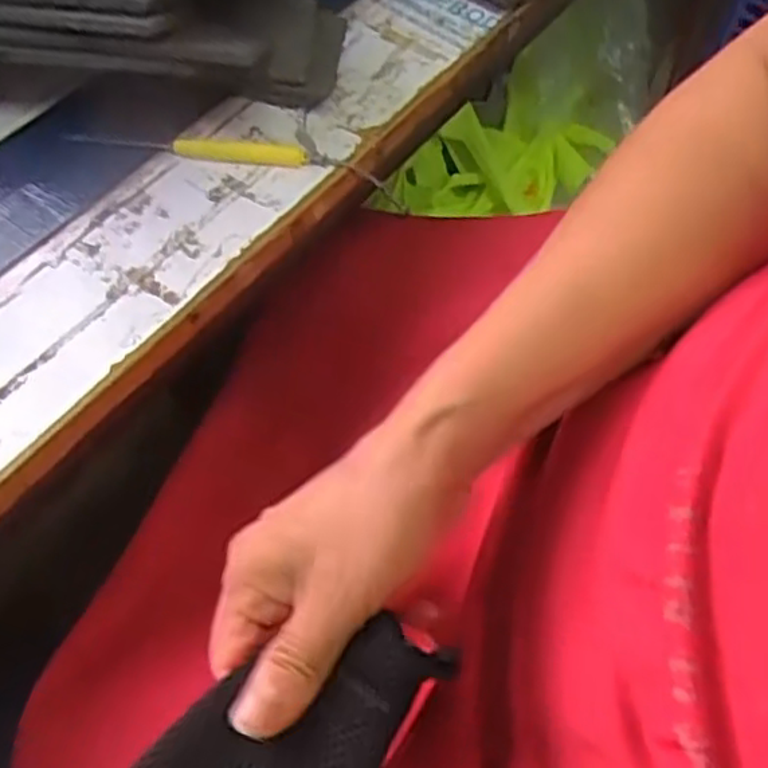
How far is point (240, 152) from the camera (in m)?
0.455
